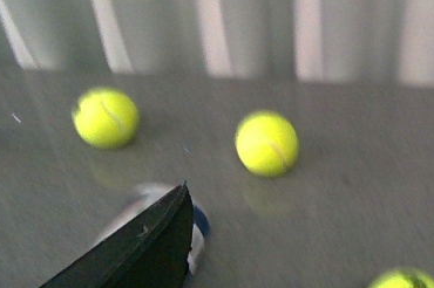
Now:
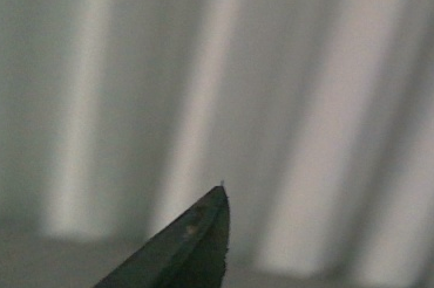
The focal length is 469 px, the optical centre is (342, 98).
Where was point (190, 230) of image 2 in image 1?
on the gripper
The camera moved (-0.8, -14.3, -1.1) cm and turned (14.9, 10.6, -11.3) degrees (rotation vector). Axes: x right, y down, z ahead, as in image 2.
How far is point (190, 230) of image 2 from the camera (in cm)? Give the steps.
In image 1: it moves with the camera, so can't triangulate
Depth by eye ≈ 8.2 cm
